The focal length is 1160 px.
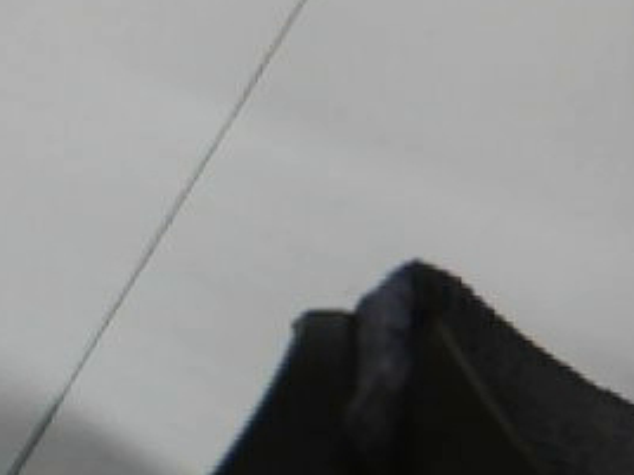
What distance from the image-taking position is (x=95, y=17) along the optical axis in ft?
2.48

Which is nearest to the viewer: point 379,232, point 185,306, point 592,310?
point 592,310

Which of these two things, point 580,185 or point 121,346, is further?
point 121,346

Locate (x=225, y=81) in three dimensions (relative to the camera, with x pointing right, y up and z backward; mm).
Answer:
(-53, 91, -675)

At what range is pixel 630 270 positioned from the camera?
0.51m

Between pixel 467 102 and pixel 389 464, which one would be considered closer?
pixel 389 464

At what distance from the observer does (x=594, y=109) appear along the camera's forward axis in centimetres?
55.1

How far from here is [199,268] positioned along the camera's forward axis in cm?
63.0

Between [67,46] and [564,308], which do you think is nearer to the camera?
[564,308]

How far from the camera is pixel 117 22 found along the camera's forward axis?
742 mm

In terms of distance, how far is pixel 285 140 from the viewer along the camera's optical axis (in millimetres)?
636

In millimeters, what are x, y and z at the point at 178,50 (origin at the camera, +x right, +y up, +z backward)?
(-84, 113, -704)

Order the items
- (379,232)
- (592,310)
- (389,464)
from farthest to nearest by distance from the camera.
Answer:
(379,232)
(592,310)
(389,464)

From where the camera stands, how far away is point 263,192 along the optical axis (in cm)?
62.9

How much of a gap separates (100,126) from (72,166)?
0.03 m

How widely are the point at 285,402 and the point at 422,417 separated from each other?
0.45 inches

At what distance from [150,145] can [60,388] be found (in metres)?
0.14

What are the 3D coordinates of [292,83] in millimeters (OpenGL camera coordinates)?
(-14, 86, -650)

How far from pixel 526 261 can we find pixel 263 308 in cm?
14.0

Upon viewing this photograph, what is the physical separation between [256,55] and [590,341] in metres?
0.27

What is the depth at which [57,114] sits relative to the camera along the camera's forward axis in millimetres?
733

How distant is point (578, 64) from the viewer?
1.852 ft

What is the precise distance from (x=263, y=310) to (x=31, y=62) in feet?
0.91
